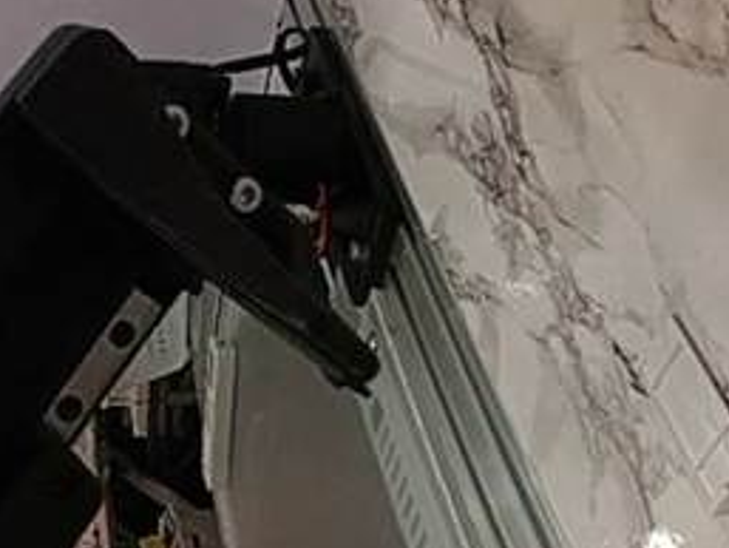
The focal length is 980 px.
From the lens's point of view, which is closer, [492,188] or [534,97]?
[534,97]

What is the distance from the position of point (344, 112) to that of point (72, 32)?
38.2cm

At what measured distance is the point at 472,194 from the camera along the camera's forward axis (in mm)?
400

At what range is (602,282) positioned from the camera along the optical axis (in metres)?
0.303

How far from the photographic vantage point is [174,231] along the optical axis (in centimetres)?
14.2

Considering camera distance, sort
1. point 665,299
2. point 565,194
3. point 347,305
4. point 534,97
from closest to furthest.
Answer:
1. point 665,299
2. point 565,194
3. point 534,97
4. point 347,305

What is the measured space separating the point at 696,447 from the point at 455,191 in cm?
18.7

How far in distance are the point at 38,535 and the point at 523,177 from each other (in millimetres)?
229

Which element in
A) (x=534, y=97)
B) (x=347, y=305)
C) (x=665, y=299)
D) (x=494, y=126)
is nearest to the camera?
(x=665, y=299)

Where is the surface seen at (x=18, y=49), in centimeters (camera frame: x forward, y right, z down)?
(70.8, -26.9, -16.8)

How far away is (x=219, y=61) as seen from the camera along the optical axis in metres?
0.752

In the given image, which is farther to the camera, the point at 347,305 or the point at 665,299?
the point at 347,305

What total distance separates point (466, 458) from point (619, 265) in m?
0.138

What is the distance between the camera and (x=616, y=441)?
0.296 m

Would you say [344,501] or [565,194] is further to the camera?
[344,501]

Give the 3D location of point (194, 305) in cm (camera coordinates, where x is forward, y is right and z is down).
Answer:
(110.0, -19.3, 3.6)

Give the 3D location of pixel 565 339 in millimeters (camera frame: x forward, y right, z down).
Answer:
(325, 68, 22)

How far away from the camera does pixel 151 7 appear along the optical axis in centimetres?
70.4

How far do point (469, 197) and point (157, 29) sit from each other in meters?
0.407

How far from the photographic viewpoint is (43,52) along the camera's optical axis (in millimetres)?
164

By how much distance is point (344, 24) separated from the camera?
574 millimetres

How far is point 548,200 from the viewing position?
34.0 centimetres
